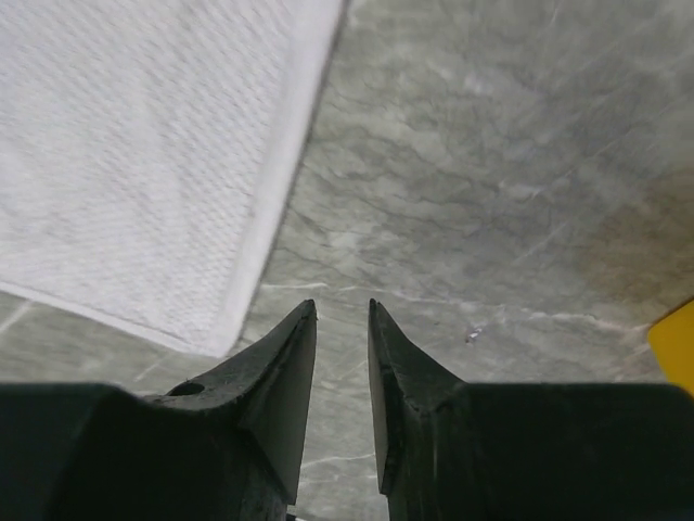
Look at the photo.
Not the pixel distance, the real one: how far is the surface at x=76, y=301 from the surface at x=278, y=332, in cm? Looks like 17.9 cm.
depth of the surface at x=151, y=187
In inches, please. About 7.3 in.
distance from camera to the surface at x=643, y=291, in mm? Around 199 mm.
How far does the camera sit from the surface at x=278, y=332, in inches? The camera is 4.5 in from the surface at x=278, y=332.
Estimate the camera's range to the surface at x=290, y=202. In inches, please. The depth is 7.2 in.
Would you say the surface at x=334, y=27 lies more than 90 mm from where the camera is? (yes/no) yes
